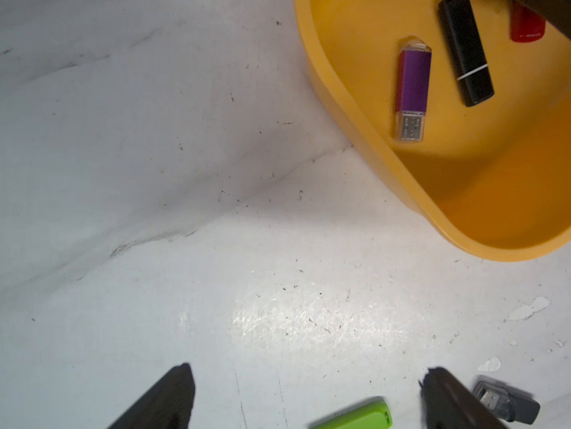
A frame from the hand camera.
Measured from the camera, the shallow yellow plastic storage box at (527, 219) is 5 inches away.
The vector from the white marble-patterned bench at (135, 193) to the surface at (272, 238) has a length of 3 inches.
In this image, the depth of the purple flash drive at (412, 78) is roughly 6 inches.
